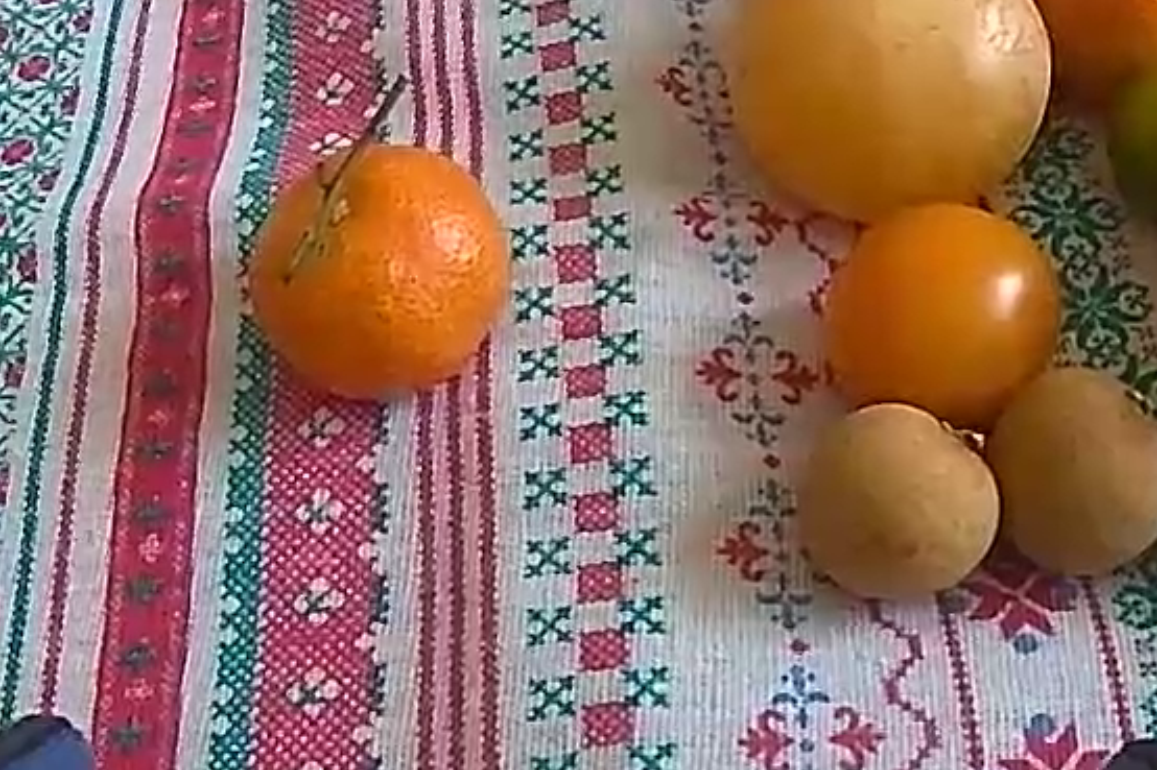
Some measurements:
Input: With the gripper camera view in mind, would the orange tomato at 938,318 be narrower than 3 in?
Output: yes
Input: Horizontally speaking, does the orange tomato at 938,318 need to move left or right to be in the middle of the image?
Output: left
